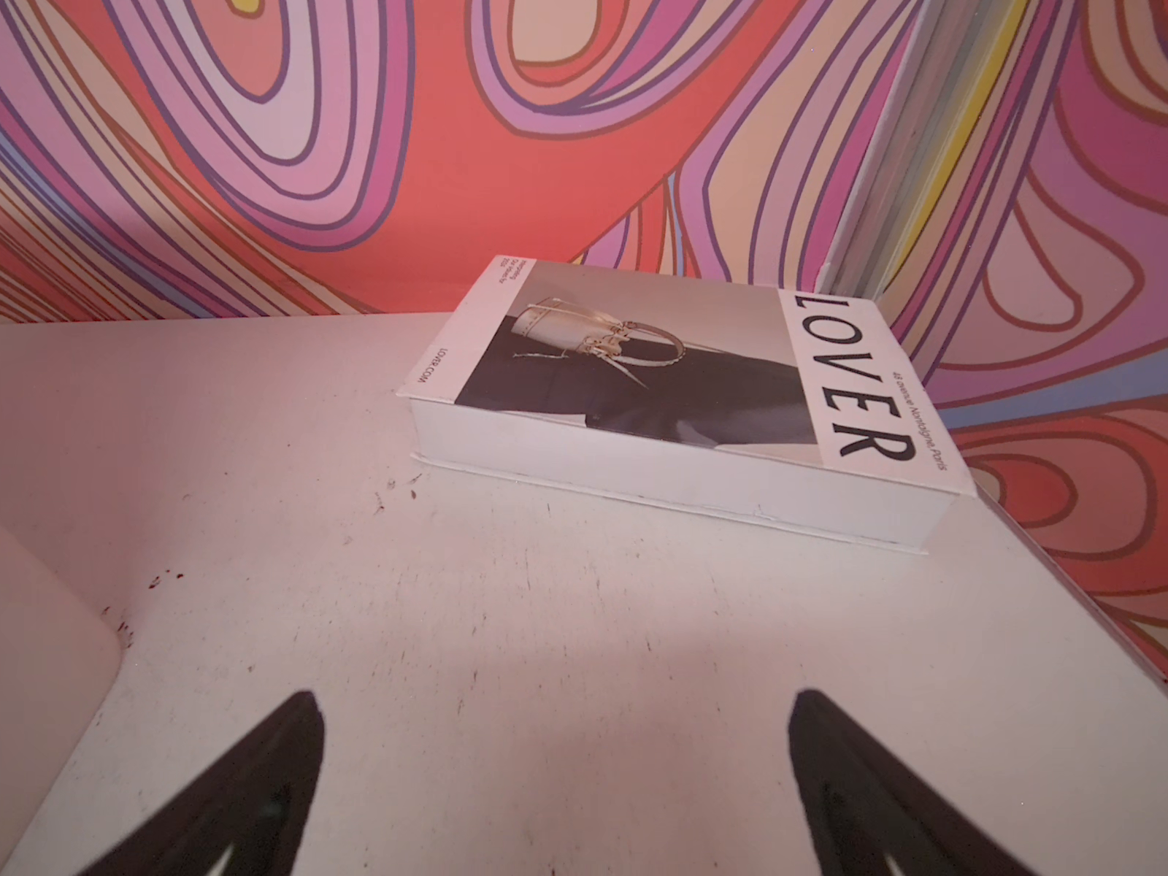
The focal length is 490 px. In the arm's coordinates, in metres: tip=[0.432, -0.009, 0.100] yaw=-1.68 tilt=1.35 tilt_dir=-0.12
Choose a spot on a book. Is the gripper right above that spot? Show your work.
Book: pixel (680, 379)
Where the gripper would land: (552, 853)
Error right in the image ≈ 0.065 m
Error up in the image ≈ 0.182 m
Image right, in the arm's axes = (cos(yaw), sin(yaw)) = (cos(-1.68), sin(-1.68)) = (-0.109, -0.994)
Image up, in the arm's axes = (-sin(yaw), cos(yaw)) = (0.994, -0.109)
Move = error right × image right + error up × image up = 0.065 × (-0.109, -0.994) + 0.182 × (0.994, -0.109) = (0.174, -0.084) m
New position = tip + move = (0.432, -0.009) + (0.174, -0.084) = (0.606, -0.093) m
Length of the move = √(0.174² + (-0.084)²) = 0.193 m
Lined up (within 0.02 m)? 0.193 ≥ 0.02, so no
